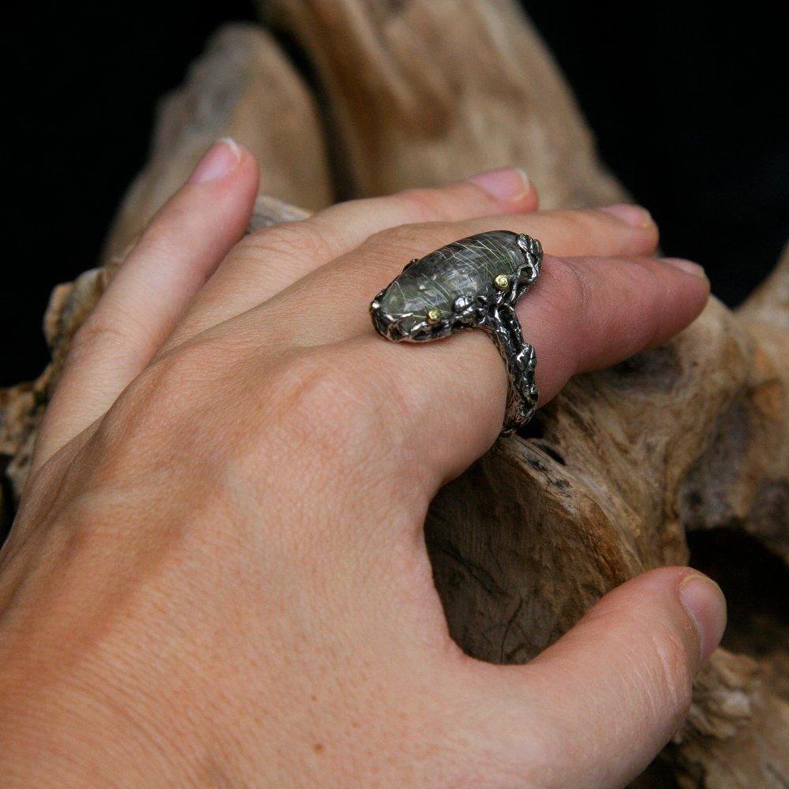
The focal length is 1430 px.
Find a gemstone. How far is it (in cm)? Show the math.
Pixel: (452, 278)
Edges: (383, 311), (517, 244)
Span in pixels = √((517 - 383)² + (311 - 244)²) = 150 px
Actual span ≈ 2.4 cm
Distance from the camera = focal length × actual span / span in pixels = 1430 × 2.4 / 150 = 22.9 cm
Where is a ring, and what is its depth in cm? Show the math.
Pixel: (469, 304)
Edges: (414, 259), (539, 393)
Span in pixels = √((539 - 414)² + (393 - 259)²) = 183 px
Actual span ≈ 2.9 cm
Distance from the camera = focal length × actual span / span in pixels = 1430 × 2.9 / 183 = 22.7 cm
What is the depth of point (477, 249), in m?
0.24
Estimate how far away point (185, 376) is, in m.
0.22
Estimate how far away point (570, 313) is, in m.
0.24
